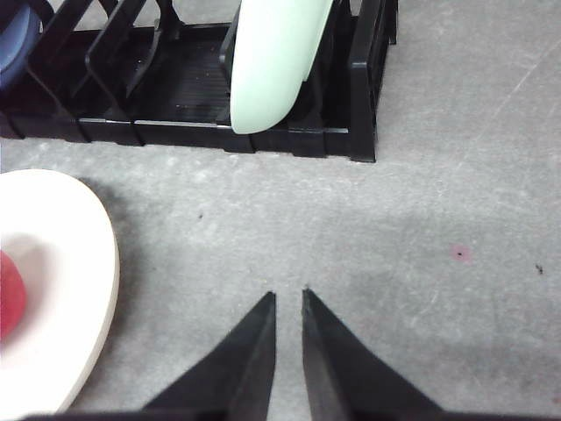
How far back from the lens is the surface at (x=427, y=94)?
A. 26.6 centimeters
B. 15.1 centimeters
A.
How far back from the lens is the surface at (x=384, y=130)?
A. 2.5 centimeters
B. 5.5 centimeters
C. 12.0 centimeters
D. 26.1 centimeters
D.
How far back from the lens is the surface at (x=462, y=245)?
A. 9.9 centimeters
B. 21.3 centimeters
B.
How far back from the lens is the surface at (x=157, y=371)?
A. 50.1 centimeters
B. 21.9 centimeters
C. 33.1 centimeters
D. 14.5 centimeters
B.
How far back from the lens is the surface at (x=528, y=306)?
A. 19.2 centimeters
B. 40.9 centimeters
A.
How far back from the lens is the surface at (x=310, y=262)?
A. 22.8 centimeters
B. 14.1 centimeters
A.
